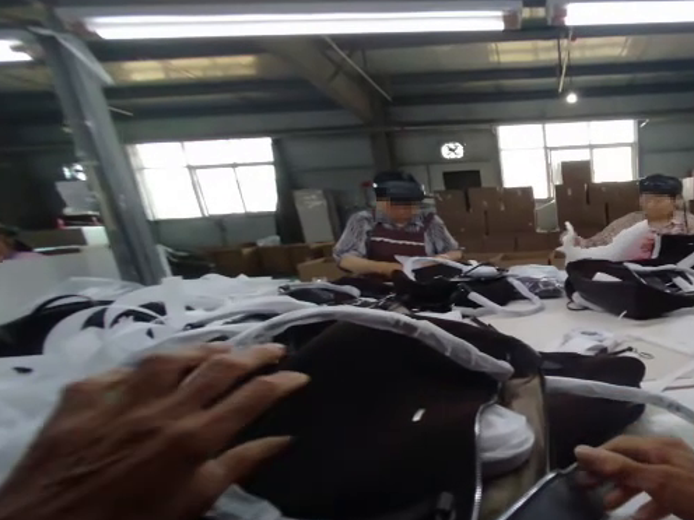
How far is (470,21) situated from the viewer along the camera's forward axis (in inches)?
48.60

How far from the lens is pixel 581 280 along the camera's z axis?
963mm

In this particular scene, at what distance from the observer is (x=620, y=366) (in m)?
0.463

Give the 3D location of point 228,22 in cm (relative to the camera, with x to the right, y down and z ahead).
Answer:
(-27.7, -85.0, 147.0)

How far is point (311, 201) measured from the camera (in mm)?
7868

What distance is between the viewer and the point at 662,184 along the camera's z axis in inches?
58.16

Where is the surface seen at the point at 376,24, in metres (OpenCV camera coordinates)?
(0.096, -0.890, 1.369)

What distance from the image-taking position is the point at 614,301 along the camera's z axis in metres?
0.867

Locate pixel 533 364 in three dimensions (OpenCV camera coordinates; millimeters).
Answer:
(180, 143, 412)

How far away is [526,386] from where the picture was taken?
15.87 inches

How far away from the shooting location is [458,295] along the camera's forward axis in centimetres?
111.1

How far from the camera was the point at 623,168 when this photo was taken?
5085mm
